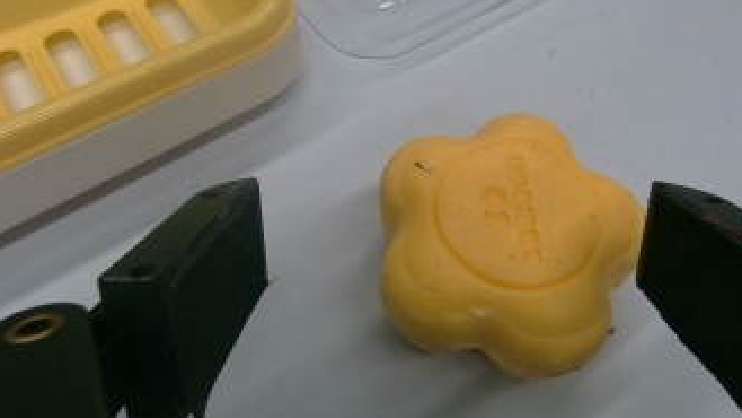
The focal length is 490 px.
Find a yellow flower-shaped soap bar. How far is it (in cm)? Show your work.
Pixel: (515, 229)
Endpoints: (511, 116), (511, 373)
Span in the image = 373 − 116 = 257 px
True span ≈ 6.1 cm
Depth = focal length × true span ÷ span in the image = 490 × 6.1 ÷ 257 = 11.6 cm
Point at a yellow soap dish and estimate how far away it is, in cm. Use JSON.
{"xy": [113, 37], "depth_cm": 17.1}
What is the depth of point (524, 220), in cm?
10.8
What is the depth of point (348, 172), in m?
0.152
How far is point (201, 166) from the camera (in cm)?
15.1
